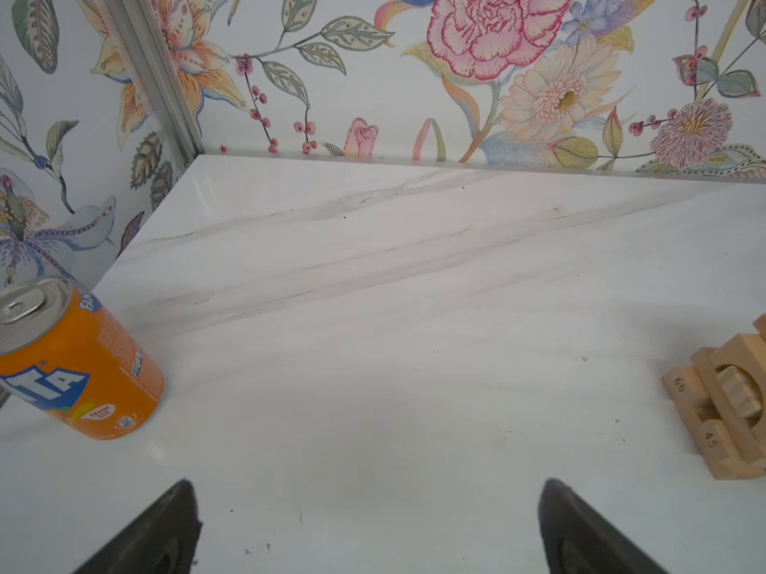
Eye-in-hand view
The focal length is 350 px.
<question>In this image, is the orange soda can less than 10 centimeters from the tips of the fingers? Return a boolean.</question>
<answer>false</answer>
